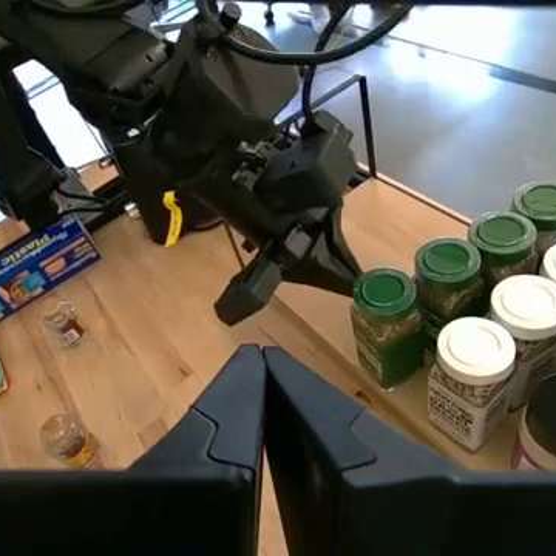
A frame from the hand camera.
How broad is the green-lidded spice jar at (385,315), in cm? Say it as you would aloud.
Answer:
Five centimetres.
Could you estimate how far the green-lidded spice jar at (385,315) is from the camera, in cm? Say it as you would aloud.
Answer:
Thirty-five centimetres.
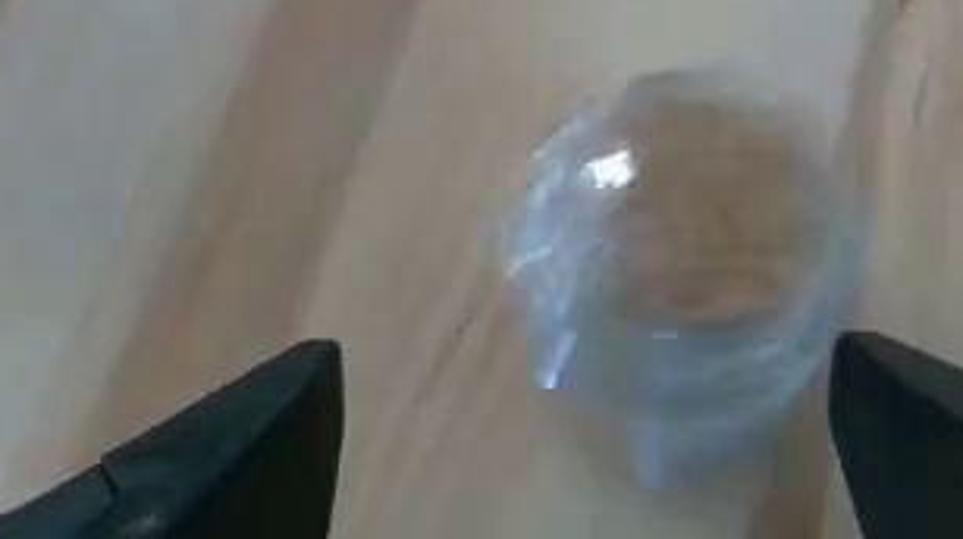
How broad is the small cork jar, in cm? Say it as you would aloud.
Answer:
Six centimetres.
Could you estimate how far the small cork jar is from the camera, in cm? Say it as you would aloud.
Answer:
Sixteen centimetres.
